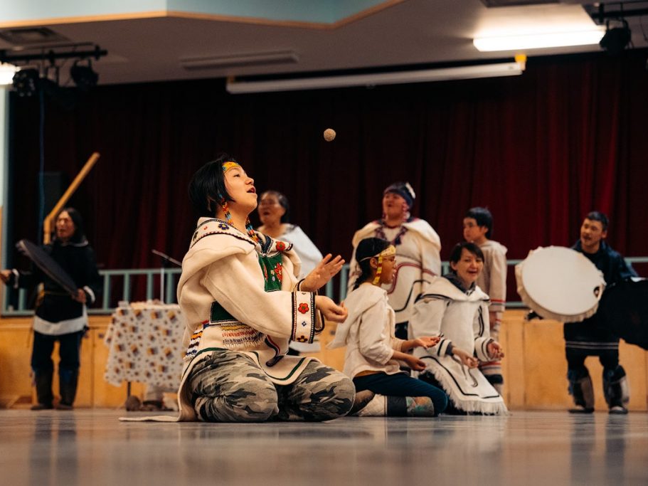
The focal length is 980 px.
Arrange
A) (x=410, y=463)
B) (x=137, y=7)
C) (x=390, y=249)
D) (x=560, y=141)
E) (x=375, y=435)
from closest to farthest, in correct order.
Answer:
(x=410, y=463)
(x=375, y=435)
(x=390, y=249)
(x=137, y=7)
(x=560, y=141)

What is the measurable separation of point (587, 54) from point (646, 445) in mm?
7021

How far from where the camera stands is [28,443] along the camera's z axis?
238cm

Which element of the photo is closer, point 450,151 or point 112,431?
point 112,431

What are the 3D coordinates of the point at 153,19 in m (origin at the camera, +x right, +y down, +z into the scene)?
(-1.28, -1.67, 7.30)

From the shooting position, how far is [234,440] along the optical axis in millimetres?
2359

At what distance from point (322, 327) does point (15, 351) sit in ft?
19.1

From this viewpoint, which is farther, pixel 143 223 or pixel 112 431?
pixel 143 223

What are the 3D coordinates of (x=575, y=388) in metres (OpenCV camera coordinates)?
(1.57, 0.91, 6.12)

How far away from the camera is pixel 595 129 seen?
8741 millimetres

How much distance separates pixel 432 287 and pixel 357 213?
4.37 m

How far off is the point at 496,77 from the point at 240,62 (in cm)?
247

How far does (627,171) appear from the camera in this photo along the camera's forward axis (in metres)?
8.65

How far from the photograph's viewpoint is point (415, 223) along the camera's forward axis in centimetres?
578

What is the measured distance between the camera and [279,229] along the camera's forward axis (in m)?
6.15

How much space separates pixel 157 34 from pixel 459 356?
4.20 metres

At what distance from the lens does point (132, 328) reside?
6586 mm

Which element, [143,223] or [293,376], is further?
[143,223]

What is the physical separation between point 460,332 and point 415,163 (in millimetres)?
4450

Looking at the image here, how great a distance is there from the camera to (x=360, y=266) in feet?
15.1

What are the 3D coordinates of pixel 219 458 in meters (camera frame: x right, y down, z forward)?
(-0.20, 0.41, 1.84)

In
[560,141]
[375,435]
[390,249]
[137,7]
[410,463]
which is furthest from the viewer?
[560,141]

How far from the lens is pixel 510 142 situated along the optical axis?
9.05 metres
